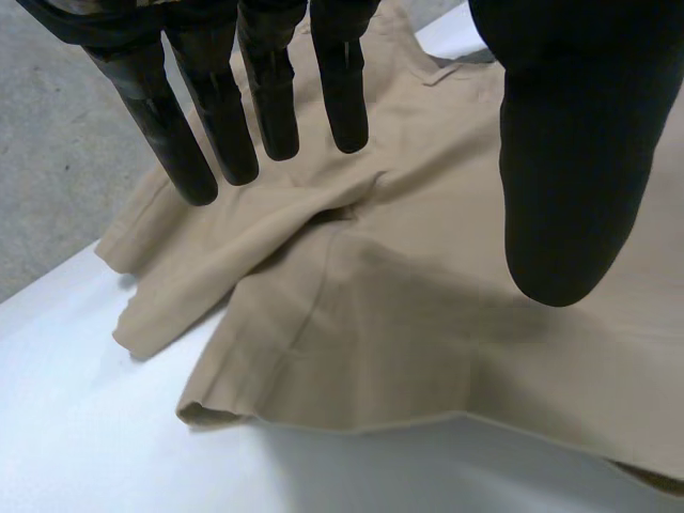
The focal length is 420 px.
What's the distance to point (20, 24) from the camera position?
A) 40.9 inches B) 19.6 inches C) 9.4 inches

B)

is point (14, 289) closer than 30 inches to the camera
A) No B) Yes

B)

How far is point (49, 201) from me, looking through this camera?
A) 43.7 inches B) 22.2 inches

B)

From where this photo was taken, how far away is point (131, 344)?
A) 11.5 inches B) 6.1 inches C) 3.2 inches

A)

